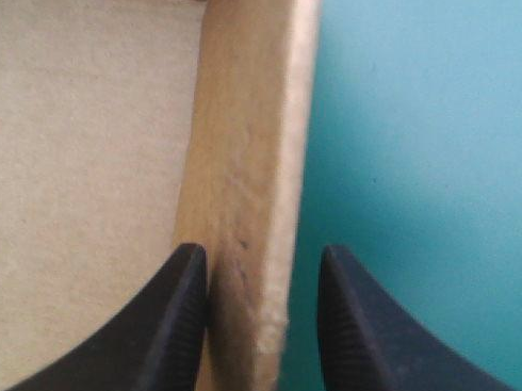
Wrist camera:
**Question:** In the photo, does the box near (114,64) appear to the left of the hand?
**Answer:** yes

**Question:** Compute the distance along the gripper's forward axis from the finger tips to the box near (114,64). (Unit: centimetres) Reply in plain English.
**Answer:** Ignoring sideways offset, the box near (114,64) is ahead of the fingertips along the tool axis by 7.9 centimetres.

